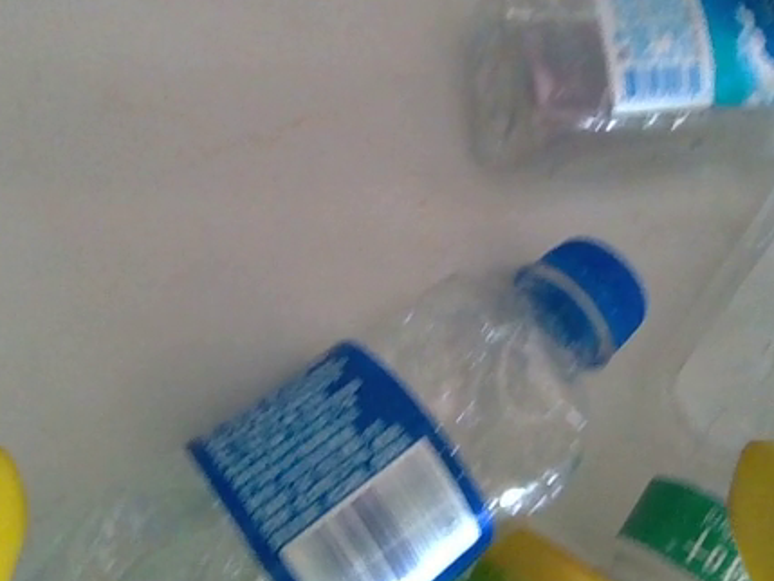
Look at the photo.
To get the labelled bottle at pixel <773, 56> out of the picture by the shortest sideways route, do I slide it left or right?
Right.
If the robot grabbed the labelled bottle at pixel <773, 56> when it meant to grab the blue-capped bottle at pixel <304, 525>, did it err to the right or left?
Right.
